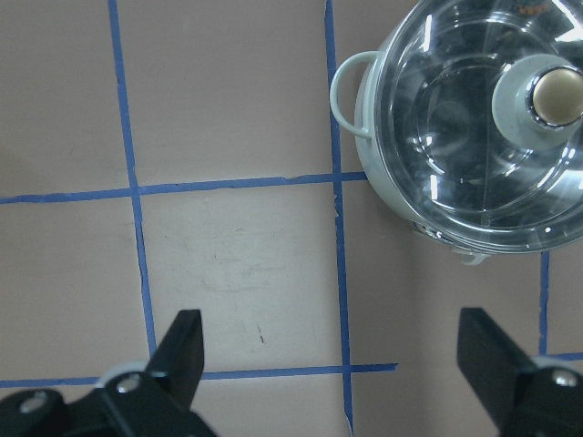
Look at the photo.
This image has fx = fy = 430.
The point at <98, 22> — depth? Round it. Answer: approximately 19 inches
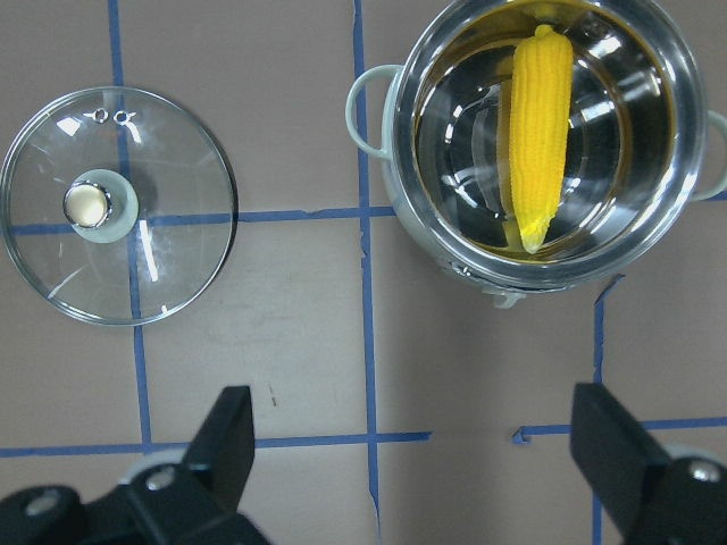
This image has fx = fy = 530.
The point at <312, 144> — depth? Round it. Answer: approximately 21 inches
